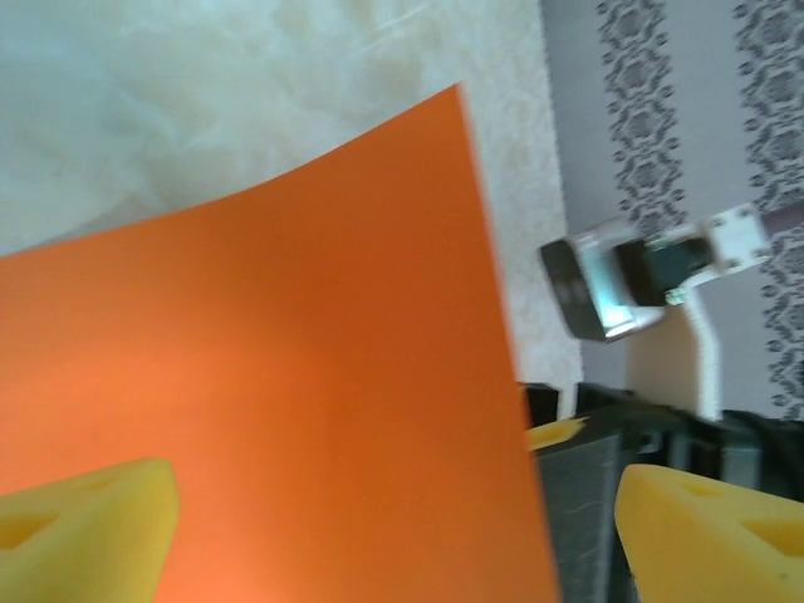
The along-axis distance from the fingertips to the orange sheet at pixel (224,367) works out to 0.07 m.
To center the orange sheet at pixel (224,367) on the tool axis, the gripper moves 0.06 m to the left and 0.02 m down.
